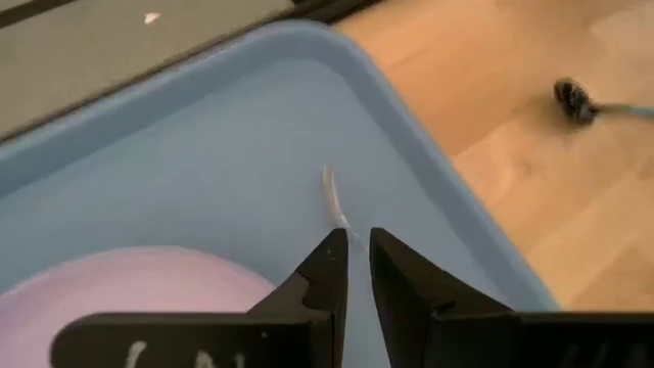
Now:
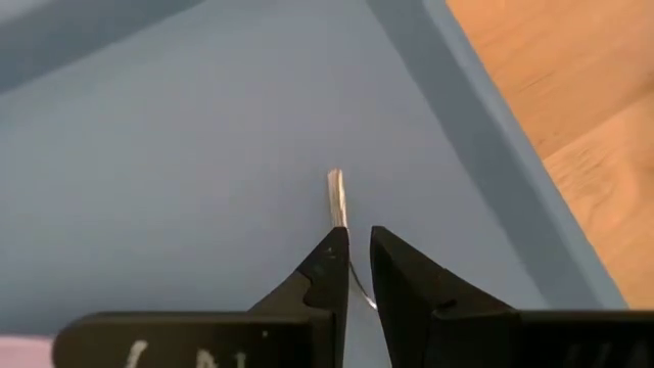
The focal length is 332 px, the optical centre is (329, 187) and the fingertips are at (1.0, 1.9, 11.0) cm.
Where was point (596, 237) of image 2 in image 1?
[492, 205]
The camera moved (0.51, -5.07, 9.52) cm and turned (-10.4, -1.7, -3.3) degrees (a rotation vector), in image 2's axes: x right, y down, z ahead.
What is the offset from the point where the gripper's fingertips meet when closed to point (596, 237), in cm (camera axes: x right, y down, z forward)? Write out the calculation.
In image 1: (492, 205)
Lens distortion: small
Without the rotation = (492, 205) rotated by (10.4, 1.7, 3.3) degrees = (506, 154)
Parallax in x = 506 − 596 = -90 px
Pixels from centre = 506 − 329 = 177 px
Depth = (focal length × move right − pixels from centre × move ahead) / parallax = (332 × 0.51 − 177 × 9.52) / (-90) = (169.32 − 1685.04) / (-90) = -1515.72 / (-90) = 16.8 cm
Right of the camera ≈ 13.7 cm
Down from the camera ≈ 2.6 cm
Offset = (right, down, depth) − fingertips = (13.7, 2.6, 16.8) − (1.0, 1.9, 11.0) = (12.7, 0.7, 5.8) cm
Would the fingertips close on that exact spot? no
